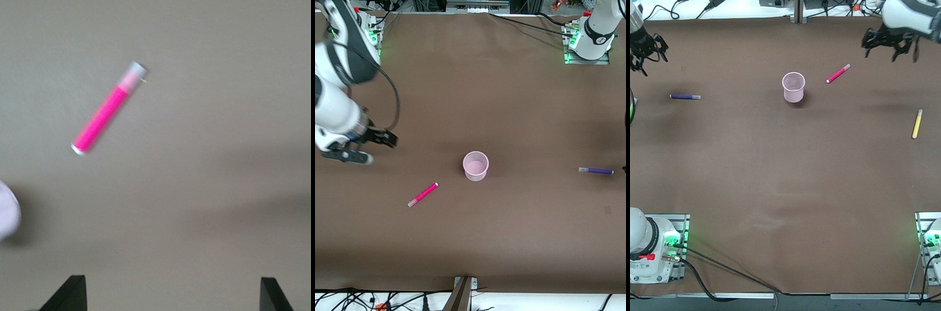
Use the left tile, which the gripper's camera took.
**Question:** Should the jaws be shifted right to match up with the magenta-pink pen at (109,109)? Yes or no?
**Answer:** no

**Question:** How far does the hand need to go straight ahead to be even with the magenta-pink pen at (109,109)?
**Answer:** around 21.5 cm

